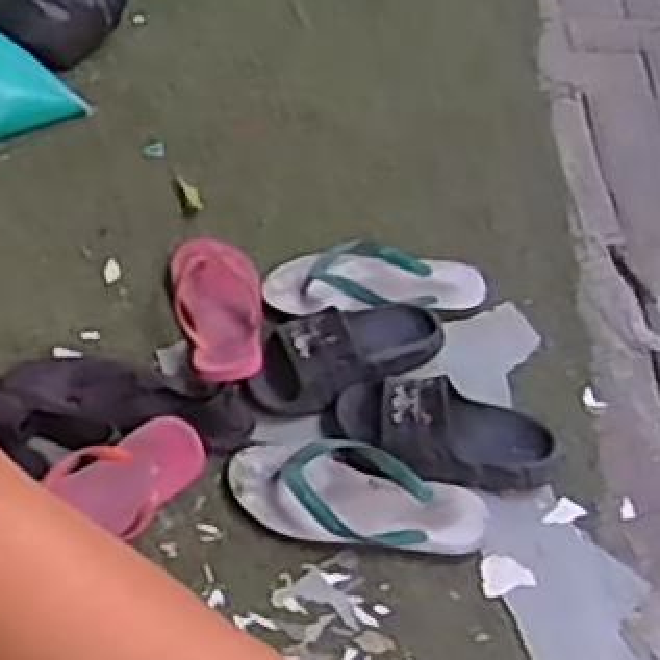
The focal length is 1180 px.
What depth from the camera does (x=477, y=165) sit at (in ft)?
5.128

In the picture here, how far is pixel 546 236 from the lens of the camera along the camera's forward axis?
149.5cm

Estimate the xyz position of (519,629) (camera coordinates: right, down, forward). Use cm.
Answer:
(17.7, 28.0, 109.7)

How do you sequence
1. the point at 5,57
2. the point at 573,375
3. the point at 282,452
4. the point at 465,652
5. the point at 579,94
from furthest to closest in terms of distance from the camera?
the point at 579,94
the point at 5,57
the point at 573,375
the point at 282,452
the point at 465,652

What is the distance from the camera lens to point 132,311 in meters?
1.327

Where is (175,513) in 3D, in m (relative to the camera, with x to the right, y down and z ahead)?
(-0.150, 0.178, 1.148)

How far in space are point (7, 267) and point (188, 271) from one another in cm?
21.1

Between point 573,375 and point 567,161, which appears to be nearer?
point 573,375

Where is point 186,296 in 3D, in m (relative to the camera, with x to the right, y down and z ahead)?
(-0.159, -0.037, 1.316)

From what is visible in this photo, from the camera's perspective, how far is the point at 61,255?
1.391 m

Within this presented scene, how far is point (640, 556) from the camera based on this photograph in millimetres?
1181

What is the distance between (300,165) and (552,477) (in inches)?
21.67

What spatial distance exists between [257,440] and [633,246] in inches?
23.63

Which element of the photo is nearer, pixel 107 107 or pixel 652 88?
pixel 107 107

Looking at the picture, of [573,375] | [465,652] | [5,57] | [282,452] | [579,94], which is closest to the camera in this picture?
[465,652]

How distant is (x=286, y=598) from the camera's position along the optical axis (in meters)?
1.090

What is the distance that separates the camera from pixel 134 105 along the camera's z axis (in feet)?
5.190

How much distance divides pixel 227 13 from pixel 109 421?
0.809 m

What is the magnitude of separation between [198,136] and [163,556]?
629 millimetres

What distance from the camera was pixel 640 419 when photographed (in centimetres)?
131.3

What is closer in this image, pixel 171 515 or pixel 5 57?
pixel 171 515

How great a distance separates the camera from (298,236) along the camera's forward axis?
1450 millimetres

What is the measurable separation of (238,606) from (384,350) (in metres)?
0.336
